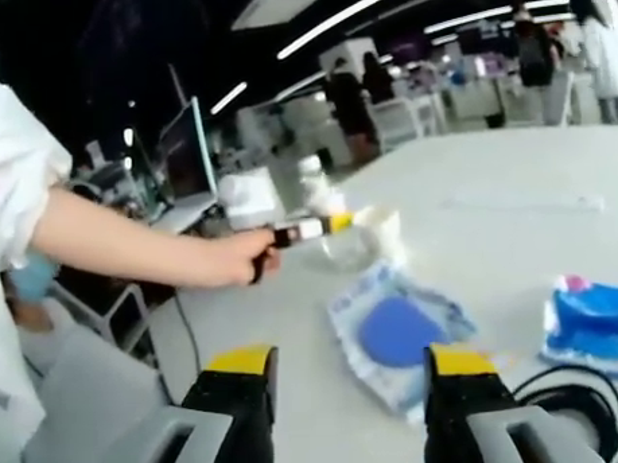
As seen in the photo, which lies farther from the camera: the bottle near [315, 182] or the blue disc near [401, 331]?
The farther one is the bottle.
Can you estimate how far the blue disc near [401, 331] is from the bottle near [315, 182]?
That's roughly 258 mm.
Please tell me whether pixel [278, 0] or pixel [366, 294] is farther from the camera.
It's pixel [278, 0].
Camera-to-pixel [479, 322] range?
Maybe 246 mm.
Which is the more faraway one, pixel [354, 307] or pixel [208, 162]?
pixel [208, 162]
